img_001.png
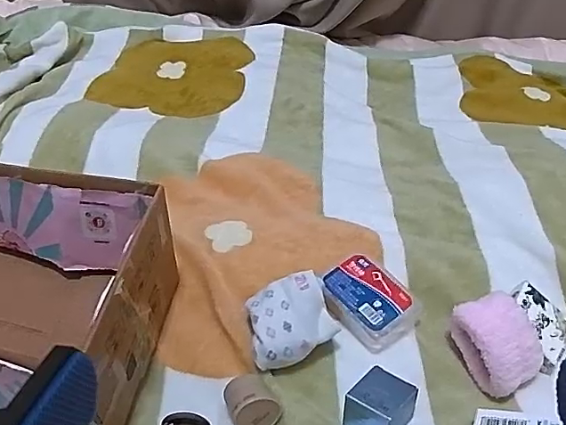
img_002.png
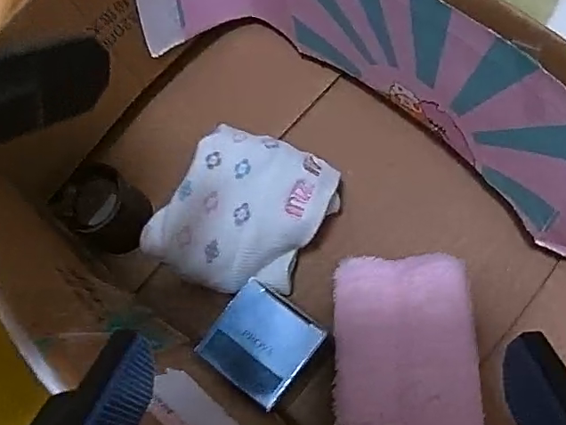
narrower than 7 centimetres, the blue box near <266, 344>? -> yes
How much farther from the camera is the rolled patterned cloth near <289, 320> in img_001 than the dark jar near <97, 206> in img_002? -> 14.5 centimetres
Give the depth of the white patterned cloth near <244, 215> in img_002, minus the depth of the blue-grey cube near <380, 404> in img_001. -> -13.1 centimetres
